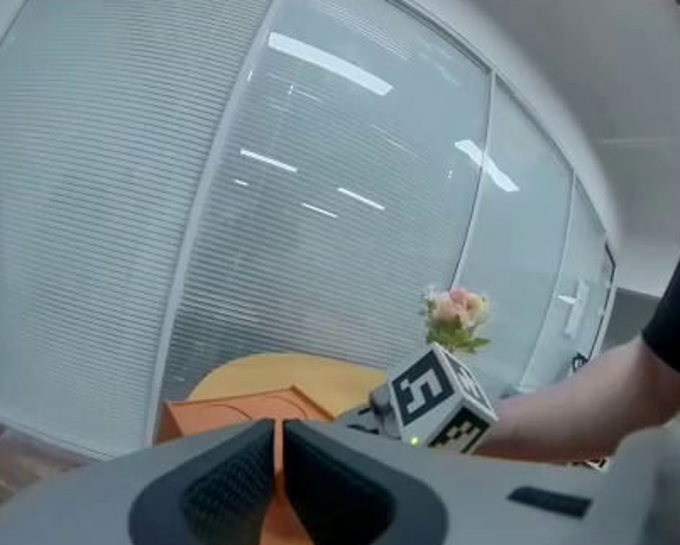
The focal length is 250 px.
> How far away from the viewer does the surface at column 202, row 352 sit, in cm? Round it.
About 77 cm.
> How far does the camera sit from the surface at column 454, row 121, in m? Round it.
About 1.11 m.
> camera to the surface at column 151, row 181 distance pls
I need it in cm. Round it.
About 64 cm.
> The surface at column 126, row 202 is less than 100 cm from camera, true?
Yep.
